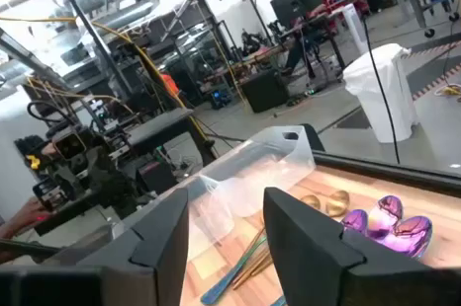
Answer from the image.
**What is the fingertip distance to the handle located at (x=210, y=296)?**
34 centimeters

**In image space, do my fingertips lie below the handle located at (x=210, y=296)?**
no

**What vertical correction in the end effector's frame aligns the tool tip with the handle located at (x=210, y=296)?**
27 centimeters down

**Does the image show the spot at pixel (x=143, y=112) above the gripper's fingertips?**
yes

